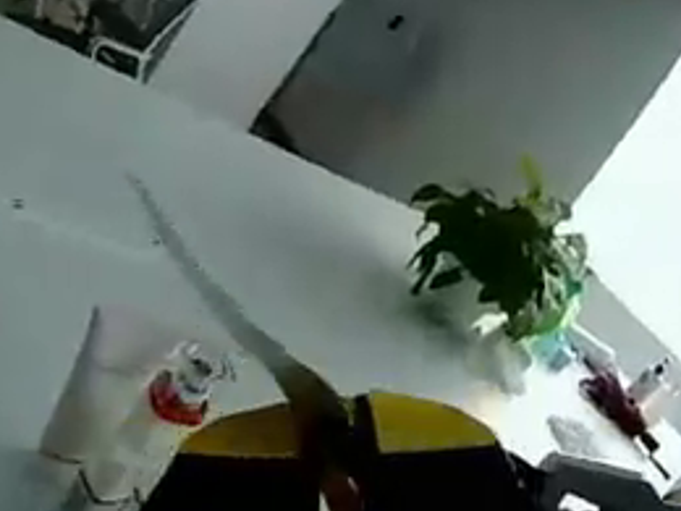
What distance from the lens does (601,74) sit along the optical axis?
96.77 inches

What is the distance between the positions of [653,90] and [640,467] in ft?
6.23

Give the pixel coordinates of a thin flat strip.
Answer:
(218, 300)

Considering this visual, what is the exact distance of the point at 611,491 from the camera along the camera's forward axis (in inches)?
5.10

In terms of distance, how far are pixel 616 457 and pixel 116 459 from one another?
3.755 ft

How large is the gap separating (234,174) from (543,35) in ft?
7.68

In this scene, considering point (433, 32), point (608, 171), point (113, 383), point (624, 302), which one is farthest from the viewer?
point (433, 32)

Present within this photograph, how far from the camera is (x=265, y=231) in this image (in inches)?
37.60

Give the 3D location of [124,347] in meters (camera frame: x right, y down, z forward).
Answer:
(-0.125, 0.058, 0.306)

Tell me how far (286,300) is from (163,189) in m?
0.26

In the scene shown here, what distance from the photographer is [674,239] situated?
7.052 feet

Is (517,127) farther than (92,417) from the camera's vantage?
Yes

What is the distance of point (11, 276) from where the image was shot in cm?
48.3

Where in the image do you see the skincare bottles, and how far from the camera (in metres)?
[132,417], 0.341 metres

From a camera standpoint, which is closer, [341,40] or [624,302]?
[624,302]

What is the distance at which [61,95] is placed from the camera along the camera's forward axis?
829 millimetres

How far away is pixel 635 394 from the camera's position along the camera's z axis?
1378 millimetres

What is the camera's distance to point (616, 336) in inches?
86.73

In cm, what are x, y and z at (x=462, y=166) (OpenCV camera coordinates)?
(66.0, -47.0, 291.4)
